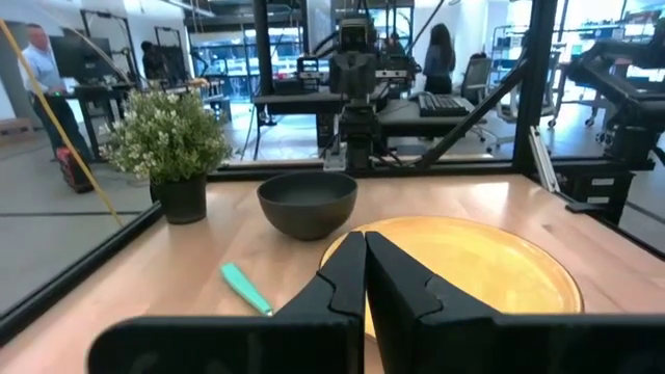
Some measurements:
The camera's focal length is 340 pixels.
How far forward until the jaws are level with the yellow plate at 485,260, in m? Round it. roughly 0.26 meters
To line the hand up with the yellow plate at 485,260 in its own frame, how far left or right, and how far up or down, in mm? right by 175 millimeters / down by 167 millimeters
